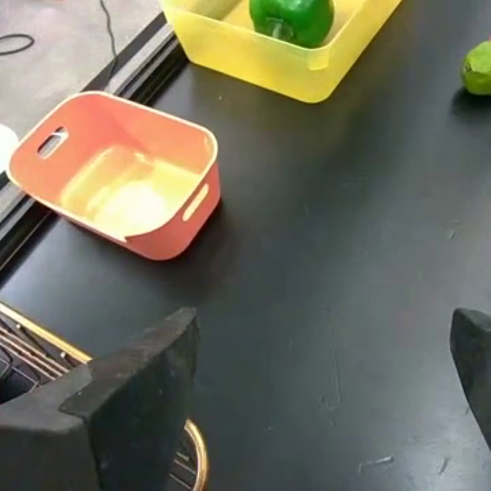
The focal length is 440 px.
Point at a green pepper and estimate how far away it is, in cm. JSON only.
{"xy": [293, 21], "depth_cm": 41.1}
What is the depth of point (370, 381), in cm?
29.3
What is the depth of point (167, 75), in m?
0.46
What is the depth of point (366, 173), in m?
0.38
